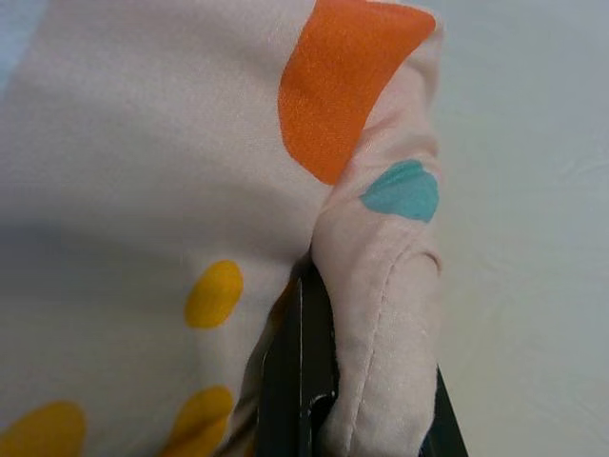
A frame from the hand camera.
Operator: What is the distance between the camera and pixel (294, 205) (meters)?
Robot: approximately 0.081 meters
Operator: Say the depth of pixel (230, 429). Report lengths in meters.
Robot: approximately 0.073 meters
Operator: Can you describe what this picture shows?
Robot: A close-up shows pale fabric with orange, yellow and teal spots, bunched around a dark gripper in front of a plain pale surface.
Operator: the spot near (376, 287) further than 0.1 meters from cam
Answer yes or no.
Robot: no
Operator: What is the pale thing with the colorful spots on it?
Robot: It is a piece of soft, pale pinkish fabric with a spotted pattern.
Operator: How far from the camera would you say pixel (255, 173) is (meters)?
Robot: approximately 0.074 meters
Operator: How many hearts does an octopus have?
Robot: An octopus has three hearts.
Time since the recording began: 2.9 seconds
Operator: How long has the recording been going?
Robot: The recording has been going for 2.9 seconds.
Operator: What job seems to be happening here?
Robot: A gripper seems to be grasping or handling a piece of cloth.
